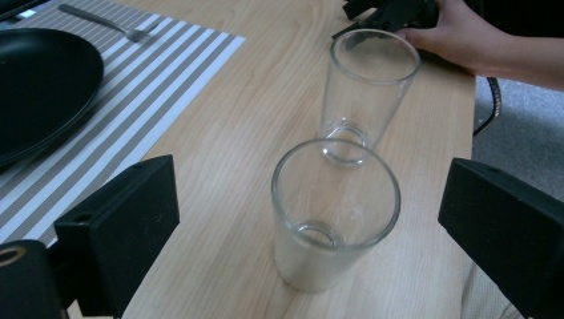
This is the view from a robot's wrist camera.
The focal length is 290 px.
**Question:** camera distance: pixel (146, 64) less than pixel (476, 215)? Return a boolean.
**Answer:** False

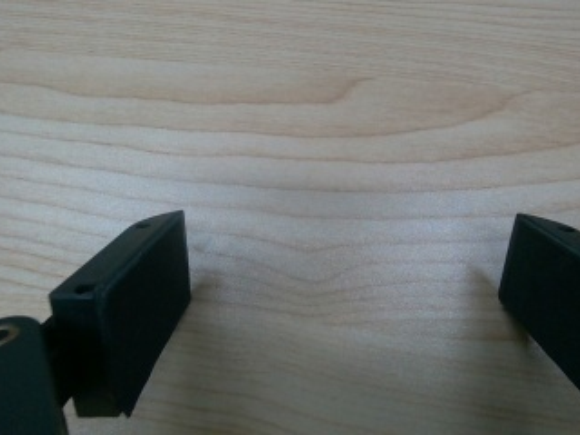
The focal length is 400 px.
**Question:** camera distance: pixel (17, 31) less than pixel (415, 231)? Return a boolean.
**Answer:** False

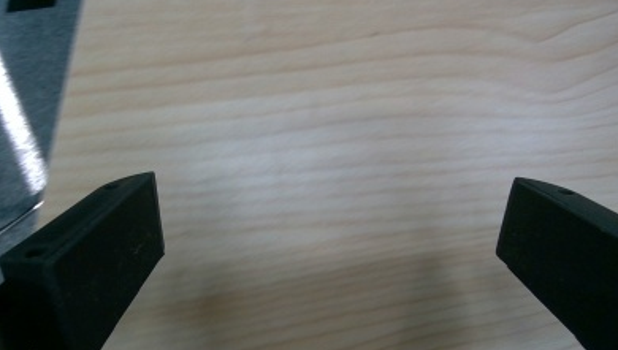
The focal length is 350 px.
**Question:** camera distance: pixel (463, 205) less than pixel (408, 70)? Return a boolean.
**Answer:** True

